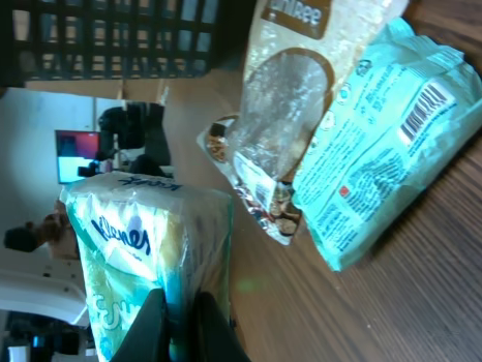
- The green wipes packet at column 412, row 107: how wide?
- about 7.2 centimetres
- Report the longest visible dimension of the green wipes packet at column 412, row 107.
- about 11.8 centimetres
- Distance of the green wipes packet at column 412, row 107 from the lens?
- about 15.6 centimetres
